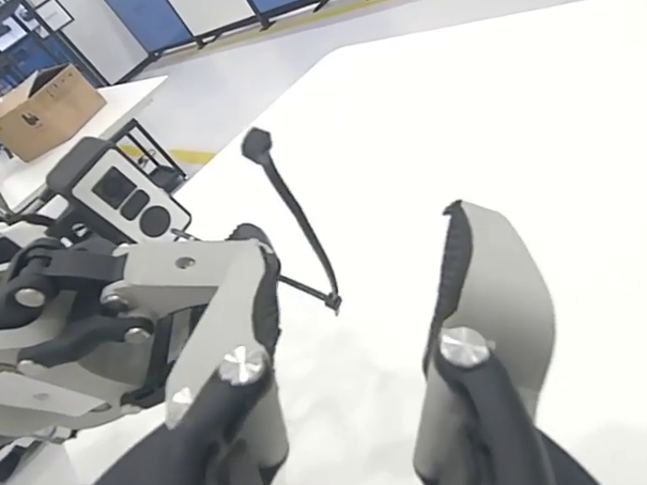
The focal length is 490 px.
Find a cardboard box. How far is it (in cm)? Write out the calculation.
Position in the image: (36, 115)
Edge pixels: (0, 142), (87, 82)
Size in the image = sqrt((87 - 0)^2 + (142 - 82)^2) = 106 px
Real size ≈ 35.3 cm
Distance from the camera = focal length * real size / size in the image = 490 * 35.3 / 106 = 163.2 cm
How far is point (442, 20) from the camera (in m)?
2.09
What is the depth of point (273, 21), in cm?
345.1
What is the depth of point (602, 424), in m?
0.20
